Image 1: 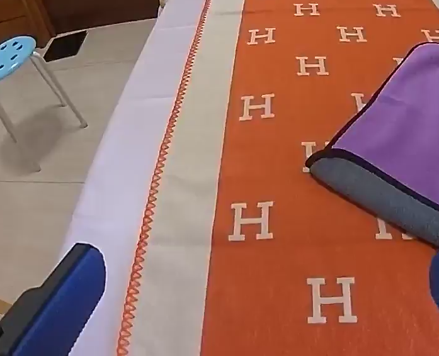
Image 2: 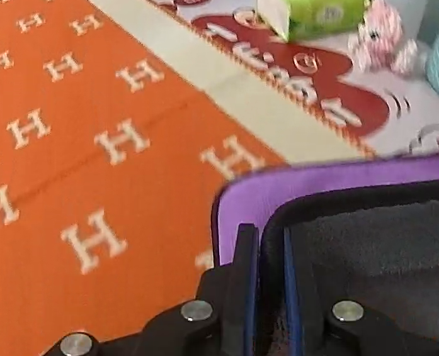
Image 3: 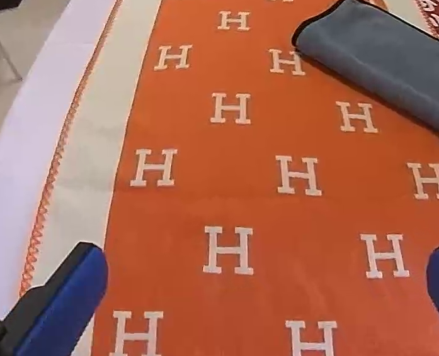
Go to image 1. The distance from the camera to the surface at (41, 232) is 143 cm.
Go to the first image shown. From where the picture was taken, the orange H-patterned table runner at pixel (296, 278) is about 36 cm away.
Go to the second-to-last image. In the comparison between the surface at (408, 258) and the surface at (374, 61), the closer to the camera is the surface at (408, 258).
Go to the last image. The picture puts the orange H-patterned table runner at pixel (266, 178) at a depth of 40 cm.
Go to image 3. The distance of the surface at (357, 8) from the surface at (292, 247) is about 40 cm.
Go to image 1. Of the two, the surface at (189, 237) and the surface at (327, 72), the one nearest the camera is the surface at (189, 237).
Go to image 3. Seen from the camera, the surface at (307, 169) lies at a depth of 40 cm.
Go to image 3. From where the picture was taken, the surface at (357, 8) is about 53 cm away.
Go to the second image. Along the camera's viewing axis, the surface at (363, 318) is 8 cm out.
